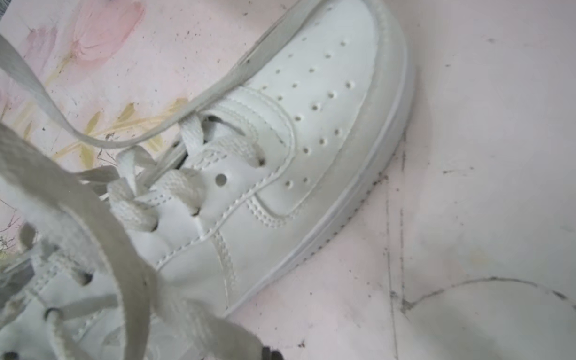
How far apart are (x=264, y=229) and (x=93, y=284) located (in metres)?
0.06

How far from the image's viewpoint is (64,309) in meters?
0.09

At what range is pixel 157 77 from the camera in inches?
9.64

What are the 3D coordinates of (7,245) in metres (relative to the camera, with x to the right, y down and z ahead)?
(-0.274, 0.059, 0.280)

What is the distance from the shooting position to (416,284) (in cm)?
14.1

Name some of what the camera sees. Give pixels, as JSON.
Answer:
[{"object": "lace", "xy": [124, 266]}]

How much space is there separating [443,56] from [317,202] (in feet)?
0.32

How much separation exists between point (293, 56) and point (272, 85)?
1.4cm

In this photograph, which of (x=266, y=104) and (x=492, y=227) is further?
(x=492, y=227)

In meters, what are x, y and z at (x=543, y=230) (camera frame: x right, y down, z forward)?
(0.096, 0.018, 0.130)

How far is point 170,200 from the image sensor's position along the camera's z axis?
9.9 centimetres

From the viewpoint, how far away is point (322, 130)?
11.3 centimetres

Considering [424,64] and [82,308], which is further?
[424,64]

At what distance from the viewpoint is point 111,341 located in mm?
96

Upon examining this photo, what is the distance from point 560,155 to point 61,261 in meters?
0.18

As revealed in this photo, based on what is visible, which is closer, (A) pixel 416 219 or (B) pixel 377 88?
(B) pixel 377 88

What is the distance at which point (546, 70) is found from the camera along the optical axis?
14.3 cm

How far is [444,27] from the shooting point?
16.4 centimetres
